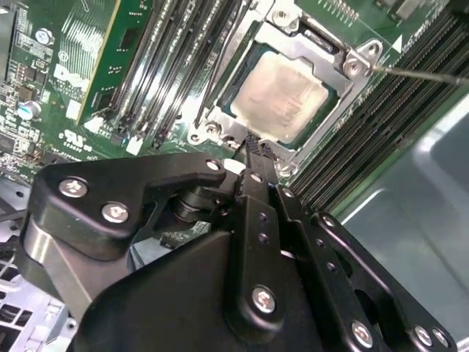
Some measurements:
What's the actual width across the chip at 281,95? Tell me briefly.
About 1.7 inches across.

Guess how far the chip at 281,95 is from the lens. Tell me briefly.
6.2 inches.

